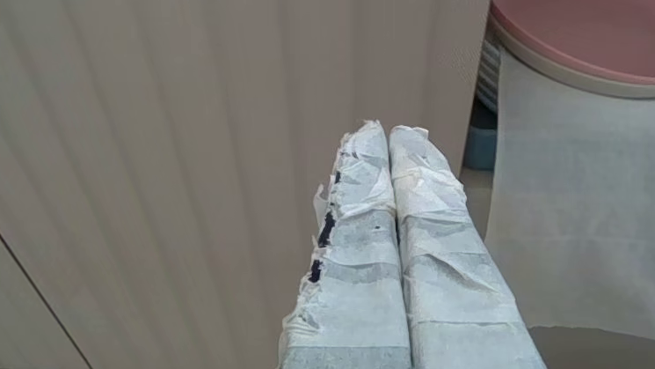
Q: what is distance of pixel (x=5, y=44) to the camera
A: Close to 37.7 centimeters.
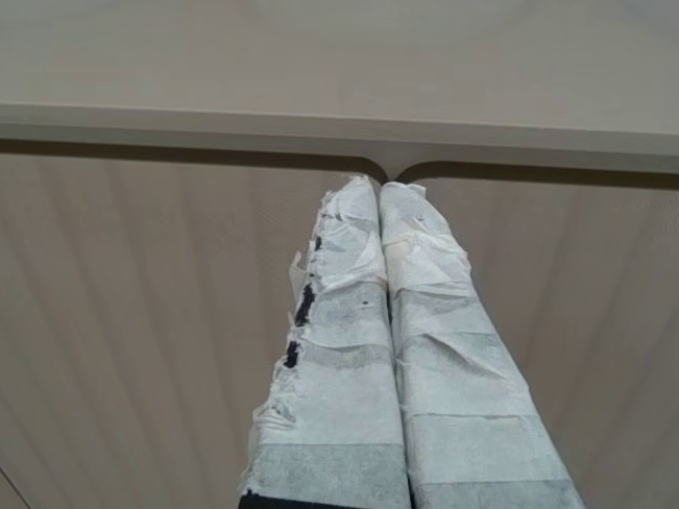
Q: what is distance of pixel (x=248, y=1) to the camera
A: Close to 48.7 centimeters.
